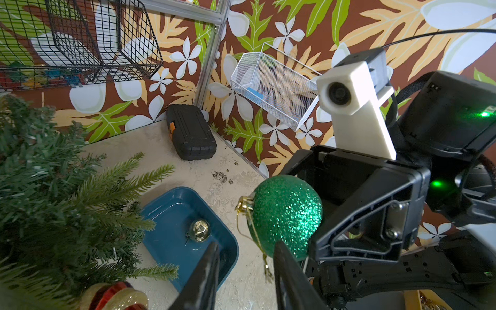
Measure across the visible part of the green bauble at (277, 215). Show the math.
Real size ≈ 4.5 cm
Endpoints: (252, 213), (320, 220)
Apparent size = √((320 − 252)² + (220 − 213)²) = 68 px
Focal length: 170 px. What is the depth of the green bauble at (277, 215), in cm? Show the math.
Depth = focal length × real size ÷ apparent size = 170 × 4.5 ÷ 68 = 11.2 cm
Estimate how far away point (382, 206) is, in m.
0.115
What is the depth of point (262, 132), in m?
0.758
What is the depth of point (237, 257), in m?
0.431
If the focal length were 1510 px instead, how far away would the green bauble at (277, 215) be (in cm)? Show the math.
Depth = focal length × real size ÷ apparent size = 1510 × 4.5 ÷ 68 = 99.9 cm
